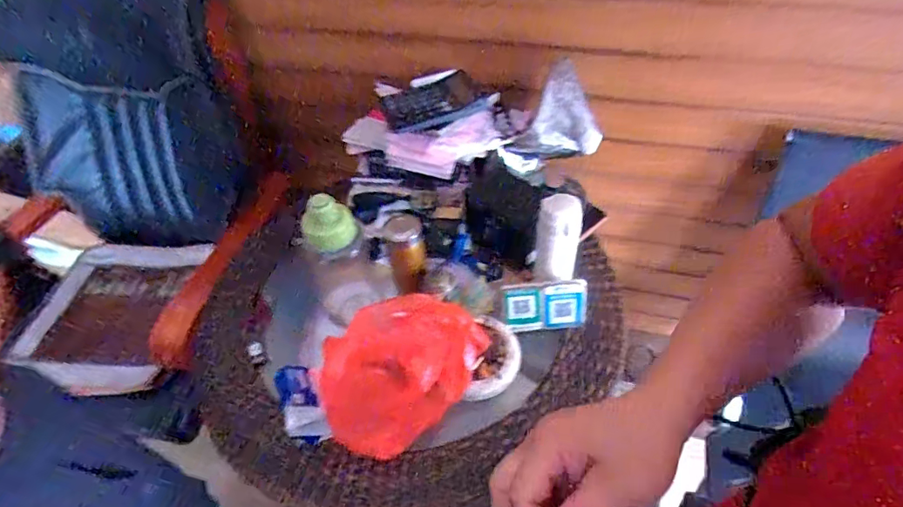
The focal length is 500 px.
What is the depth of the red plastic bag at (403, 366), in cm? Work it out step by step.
Edge pixels: (333, 438), (471, 315)
True span: about 29.2 cm
Span in pixels = sqrt((471 - 333)^2 + (438 - 315)^2) = 185 px
Depth = focal length * true span / span in pixels = 500 * 29.2 / 185 = 78.9 cm
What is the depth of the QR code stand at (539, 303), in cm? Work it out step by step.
Edge pixels: (501, 309), (587, 302)
True span: about 15.3 cm
Span in pixels = sqrt((587 - 501)^2 + (309 - 302)^2) = 86 px
Depth = focal length * true span / span in pixels = 500 * 15.3 / 86 = 89.0 cm
